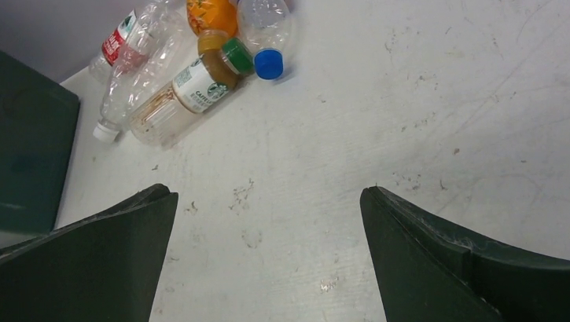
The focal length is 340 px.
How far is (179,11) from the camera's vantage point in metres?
0.49

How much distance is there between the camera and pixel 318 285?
0.28 metres

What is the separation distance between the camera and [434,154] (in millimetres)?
271

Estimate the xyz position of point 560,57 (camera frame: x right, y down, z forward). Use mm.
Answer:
(201, -75, 249)

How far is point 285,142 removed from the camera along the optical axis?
1.142 ft

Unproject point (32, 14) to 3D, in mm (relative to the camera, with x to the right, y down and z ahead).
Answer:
(-412, -239, 530)

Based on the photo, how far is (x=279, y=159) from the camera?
0.34m

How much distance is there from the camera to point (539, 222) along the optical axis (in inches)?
8.83

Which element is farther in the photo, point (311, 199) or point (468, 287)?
point (311, 199)

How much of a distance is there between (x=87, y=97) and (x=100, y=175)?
0.613 feet

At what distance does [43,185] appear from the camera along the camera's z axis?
1.637 ft

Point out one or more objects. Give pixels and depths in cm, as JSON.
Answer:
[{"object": "brown bottle", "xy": [187, 92], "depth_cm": 38.3}]

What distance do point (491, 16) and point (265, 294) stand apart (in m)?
0.31

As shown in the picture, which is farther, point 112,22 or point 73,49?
point 73,49

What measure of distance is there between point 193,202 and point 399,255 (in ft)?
1.01

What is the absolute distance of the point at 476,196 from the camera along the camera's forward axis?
247 mm

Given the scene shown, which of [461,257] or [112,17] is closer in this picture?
[461,257]

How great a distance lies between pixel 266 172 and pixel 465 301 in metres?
0.28
